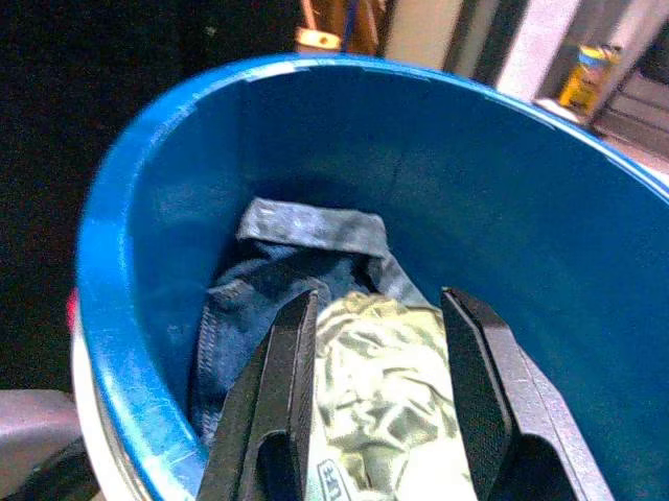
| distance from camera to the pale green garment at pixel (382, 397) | 9.1in |
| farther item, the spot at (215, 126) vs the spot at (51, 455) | The spot at (51, 455) |
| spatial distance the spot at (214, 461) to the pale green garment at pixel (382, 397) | 7.1in |
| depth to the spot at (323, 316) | 12.0in |
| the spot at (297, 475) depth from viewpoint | 2.8in |
